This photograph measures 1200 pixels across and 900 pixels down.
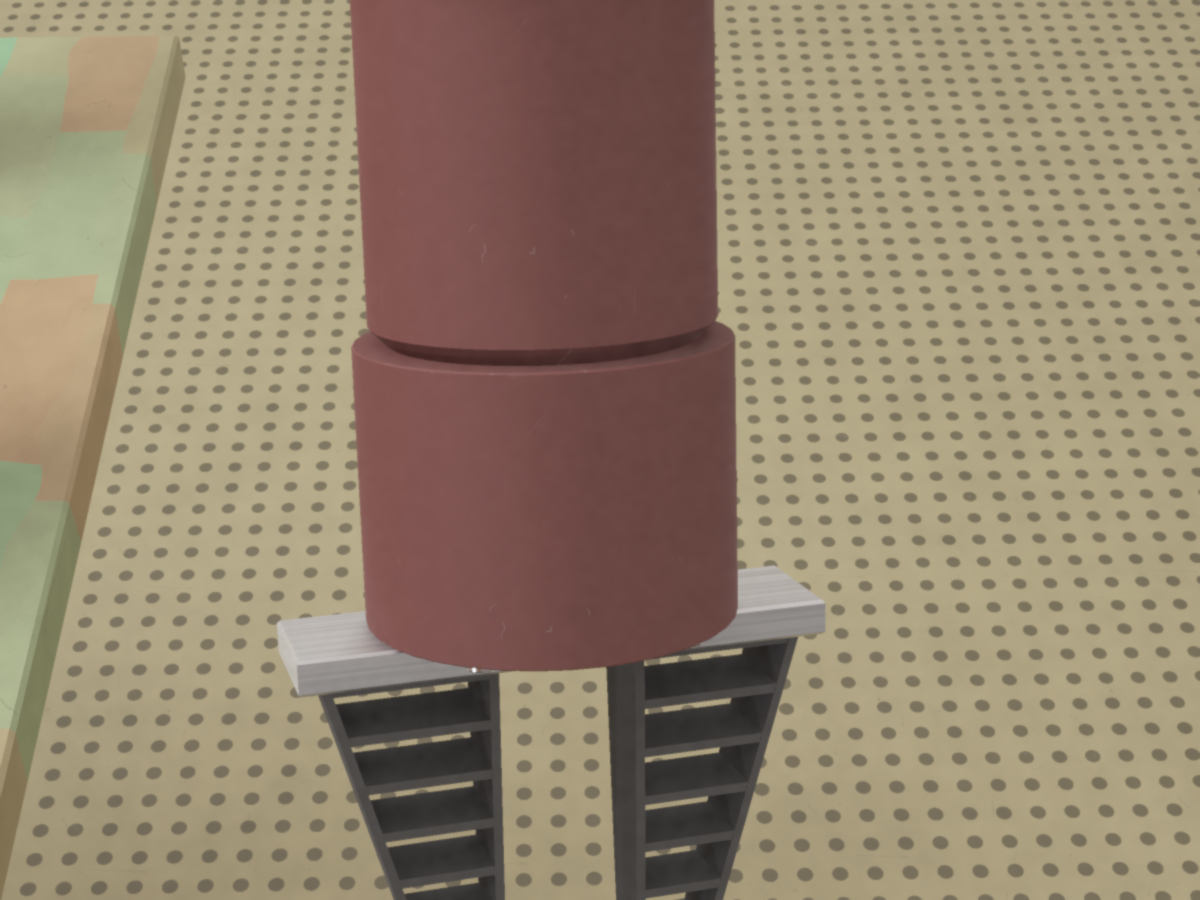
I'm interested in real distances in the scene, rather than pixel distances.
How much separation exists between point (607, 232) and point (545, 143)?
16 mm

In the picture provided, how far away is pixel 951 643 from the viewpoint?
1.89 meters

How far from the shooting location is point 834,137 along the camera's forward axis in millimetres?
2472

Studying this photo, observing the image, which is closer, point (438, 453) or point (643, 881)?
point (438, 453)

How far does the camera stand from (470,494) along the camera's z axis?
0.996ft

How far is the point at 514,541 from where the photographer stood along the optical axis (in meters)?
0.30

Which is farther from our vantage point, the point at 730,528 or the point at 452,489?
the point at 730,528

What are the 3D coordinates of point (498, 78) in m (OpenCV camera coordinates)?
(-0.015, -0.053, 0.291)

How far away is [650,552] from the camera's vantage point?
0.31 metres

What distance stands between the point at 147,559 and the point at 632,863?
167.8 cm

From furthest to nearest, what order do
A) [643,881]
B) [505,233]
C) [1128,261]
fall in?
[1128,261]
[643,881]
[505,233]

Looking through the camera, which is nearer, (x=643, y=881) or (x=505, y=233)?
(x=505, y=233)

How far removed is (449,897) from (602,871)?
138.8 centimetres

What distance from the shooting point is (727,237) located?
232.9 cm

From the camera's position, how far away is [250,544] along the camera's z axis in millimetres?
1979

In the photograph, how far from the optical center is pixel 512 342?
299 millimetres

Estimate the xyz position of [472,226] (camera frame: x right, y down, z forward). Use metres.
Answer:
(-0.019, -0.033, 0.297)

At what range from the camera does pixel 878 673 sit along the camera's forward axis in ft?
6.11

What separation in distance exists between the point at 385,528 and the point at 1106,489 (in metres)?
1.80

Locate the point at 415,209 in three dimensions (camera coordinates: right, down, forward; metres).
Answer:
(-0.027, -0.036, 0.301)

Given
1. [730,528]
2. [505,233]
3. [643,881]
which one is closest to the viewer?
[505,233]

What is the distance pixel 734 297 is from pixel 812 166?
0.27 metres

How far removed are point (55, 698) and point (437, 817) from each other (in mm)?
1584
